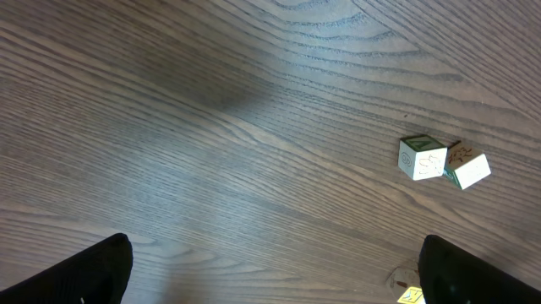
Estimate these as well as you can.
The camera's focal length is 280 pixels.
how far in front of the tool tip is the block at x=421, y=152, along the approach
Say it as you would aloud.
six inches
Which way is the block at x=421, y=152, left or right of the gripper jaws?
right
